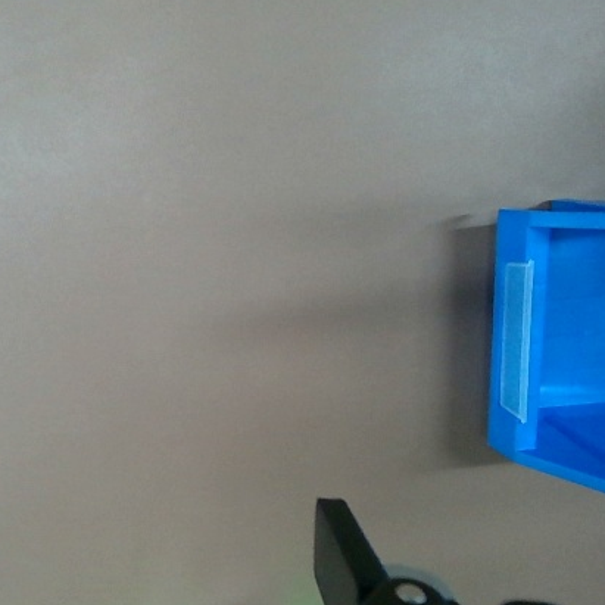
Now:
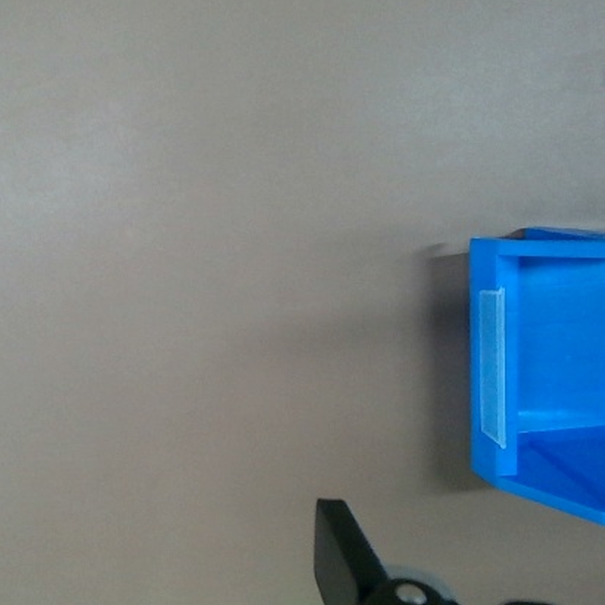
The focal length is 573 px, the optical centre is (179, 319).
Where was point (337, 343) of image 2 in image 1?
[357, 315]
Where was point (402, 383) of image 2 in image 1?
[421, 357]
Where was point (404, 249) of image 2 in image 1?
[428, 219]
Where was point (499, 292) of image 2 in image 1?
[528, 264]
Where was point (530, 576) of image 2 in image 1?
[539, 551]
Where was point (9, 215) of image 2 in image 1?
[20, 176]
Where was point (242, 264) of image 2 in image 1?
[261, 232]
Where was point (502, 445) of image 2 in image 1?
[523, 419]
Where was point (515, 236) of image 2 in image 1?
[544, 207]
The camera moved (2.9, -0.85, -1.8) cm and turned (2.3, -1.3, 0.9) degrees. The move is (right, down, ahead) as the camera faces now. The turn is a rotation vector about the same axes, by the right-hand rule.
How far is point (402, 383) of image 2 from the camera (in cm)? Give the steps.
In image 1: (421, 357)
Lens distortion: small
Corrected for the turn = (421, 357) rotated by (-2.3, 1.3, -0.9) degrees = (438, 377)
Shift in x = 438 - 402 = 36 px
Pixels from centre = 438 - 179 = 259 px
Depth = (focal length * move right - pixels from centre * move ahead) / shift = (573 * 2.9 - 259 * (-1.8)) / 36 = (1661.7 - (-466.2)) / 36 = 2127.9 / 36 = 59.1 cm
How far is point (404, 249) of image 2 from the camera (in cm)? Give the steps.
In image 1: (428, 219)
Lens distortion: small
Corrected for the turn = (428, 219) rotated by (-2.3, 1.3, -0.9) degrees = (441, 238)
Shift in x = 441 - 404 = 37 px
Pixels from centre = 441 - 179 = 262 px
Depth = (focal length * move right - pixels from centre * move ahead) / shift = (573 * 2.9 - 262 * (-1.8)) / 37 = (1661.7 - (-471.6)) / 37 = 2133.3 / 37 = 57.7 cm
